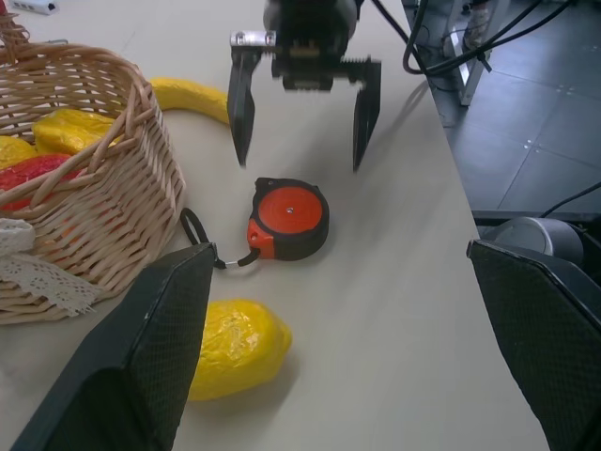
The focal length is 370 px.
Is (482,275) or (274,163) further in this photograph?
(274,163)

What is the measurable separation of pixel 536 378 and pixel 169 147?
0.827ft

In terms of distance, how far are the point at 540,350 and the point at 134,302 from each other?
78mm

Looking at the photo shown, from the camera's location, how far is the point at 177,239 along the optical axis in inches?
11.29

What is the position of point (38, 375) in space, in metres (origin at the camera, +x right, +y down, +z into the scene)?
(-0.168, 0.095, 0.234)

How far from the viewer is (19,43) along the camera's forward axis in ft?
0.91

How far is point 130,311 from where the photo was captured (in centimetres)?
6.4

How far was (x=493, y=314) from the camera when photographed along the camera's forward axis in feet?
0.29

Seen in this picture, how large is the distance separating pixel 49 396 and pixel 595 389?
84mm

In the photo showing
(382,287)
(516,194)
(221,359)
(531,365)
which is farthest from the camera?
(516,194)

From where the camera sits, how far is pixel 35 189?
17.1cm

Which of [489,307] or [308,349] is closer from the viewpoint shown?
[489,307]

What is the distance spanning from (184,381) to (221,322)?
0.426 ft

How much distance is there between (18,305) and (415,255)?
0.27 m

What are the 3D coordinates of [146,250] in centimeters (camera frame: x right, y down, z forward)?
(-10.6, 1.6, 25.4)

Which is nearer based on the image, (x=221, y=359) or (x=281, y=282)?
(x=221, y=359)

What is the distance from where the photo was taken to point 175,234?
0.29 m

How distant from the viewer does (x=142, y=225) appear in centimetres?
24.3

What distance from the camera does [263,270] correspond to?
27.4 centimetres

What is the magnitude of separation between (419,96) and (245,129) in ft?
0.79

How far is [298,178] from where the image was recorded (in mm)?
332

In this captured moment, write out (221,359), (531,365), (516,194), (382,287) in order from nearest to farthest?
(531,365)
(221,359)
(382,287)
(516,194)

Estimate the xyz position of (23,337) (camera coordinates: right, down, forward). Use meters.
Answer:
(-0.188, 0.076, 0.248)
